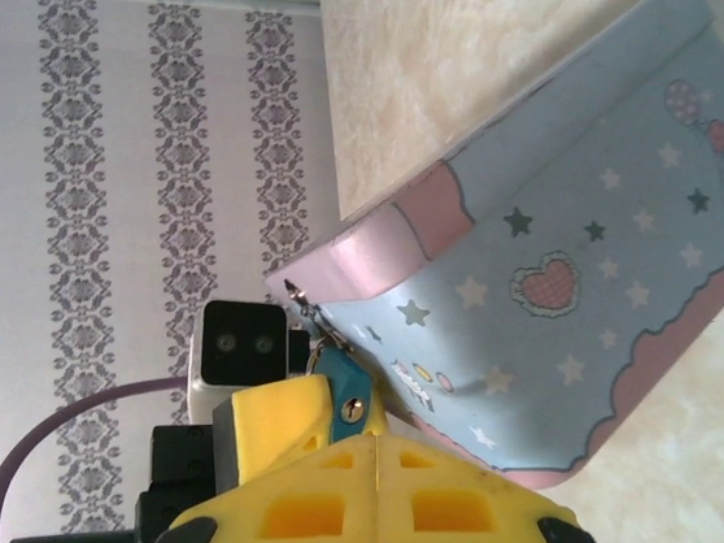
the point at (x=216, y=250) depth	71.2 centimetres
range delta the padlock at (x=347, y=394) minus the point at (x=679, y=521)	-4.0 centimetres
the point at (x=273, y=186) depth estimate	74.1 centimetres
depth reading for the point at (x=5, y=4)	66.6 centimetres
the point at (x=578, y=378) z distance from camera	11.4 centimetres
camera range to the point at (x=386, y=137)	50.0 centimetres
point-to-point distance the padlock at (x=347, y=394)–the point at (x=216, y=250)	59.2 centimetres
